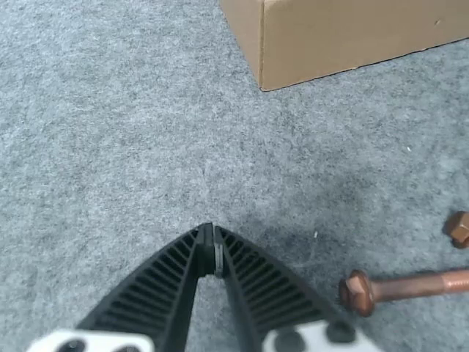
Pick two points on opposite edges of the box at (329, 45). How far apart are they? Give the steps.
True size ≈ 14.0 cm
Endpoints: (239, 45), (438, 45)
Size in pixels = 438 − 239 = 199 px
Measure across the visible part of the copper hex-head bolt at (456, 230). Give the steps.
True size ≈ 1.7 cm
Endpoints: (456, 213), (456, 246)
Size in pixels = 246 − 213 = 33 px
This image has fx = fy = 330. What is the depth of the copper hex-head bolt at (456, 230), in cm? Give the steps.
Distance = focal length × true size ÷ size in pixels = 330 × 1.7 ÷ 33 = 17.0 cm
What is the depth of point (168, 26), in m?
0.259
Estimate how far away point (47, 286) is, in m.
0.169
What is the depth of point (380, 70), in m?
0.228
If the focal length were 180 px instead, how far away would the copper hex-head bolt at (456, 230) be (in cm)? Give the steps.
Distance = focal length × true size ÷ size in pixels = 180 × 1.7 ÷ 33 = 9.3 cm
